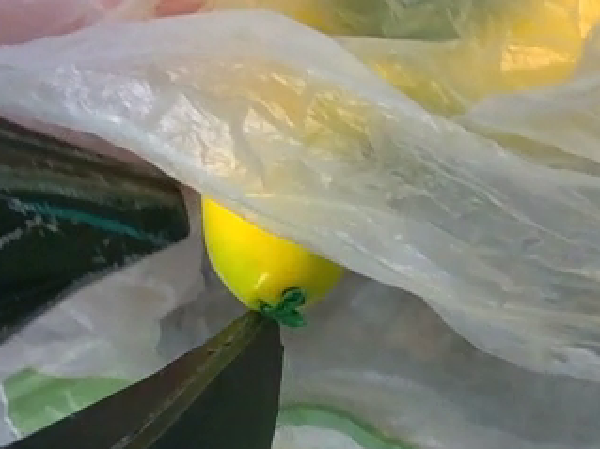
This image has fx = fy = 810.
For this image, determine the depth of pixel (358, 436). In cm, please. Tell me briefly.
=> The depth at pixel (358, 436) is 20.4 cm.
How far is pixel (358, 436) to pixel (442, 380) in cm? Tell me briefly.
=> The 3D distance between pixel (358, 436) and pixel (442, 380) comes to 2.6 cm.
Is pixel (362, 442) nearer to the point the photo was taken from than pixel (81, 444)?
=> No.
